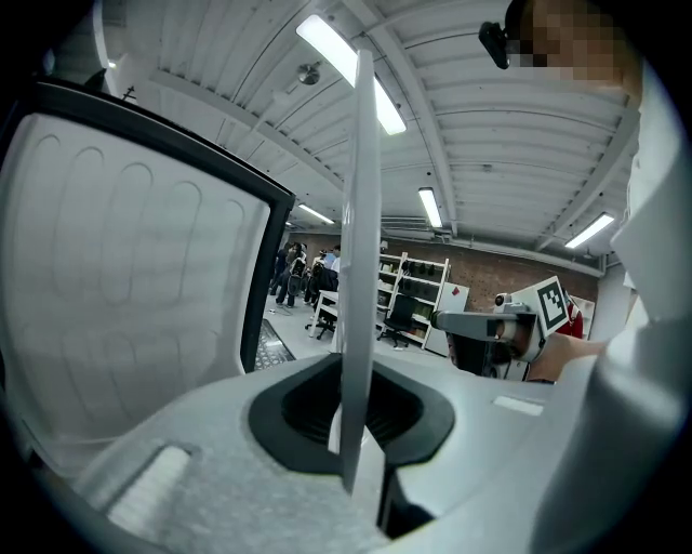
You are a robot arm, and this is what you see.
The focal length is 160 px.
- Would the spot at (290, 161) be more than 20ft from the camera in this shot?
(A) No (B) Yes
- A
- I want to know how far the spot at (197, 238) is from the camera.
(A) 0.3ft (B) 1.4ft (C) 0.5ft (D) 0.8ft
- C
- So how far away from us is the spot at (258, 188) in this picture?
(A) 0.4ft (B) 1.0ft (C) 0.6ft
- C
- Need depth of the spot at (401, 206) from the camera.
(A) 8.1ft (B) 12.1ft
- B
- How much distance separates the camera from the spot at (318, 274)?
(A) 1.5ft (B) 10.0ft (C) 5.3ft (D) 2.8ft
- B
- From where this photo was taken, how far away is the spot at (256, 157)?
(A) 80.3ft (B) 38.5ft (C) 8.8ft (D) 18.4ft
- C
- quick q: the spot at (354, 410) under 0.39ft from the cam?
(A) No (B) Yes
- B
- How far is the spot at (258, 188) to the spot at (290, 161)?
(A) 17.2ft (B) 11.3ft
- B
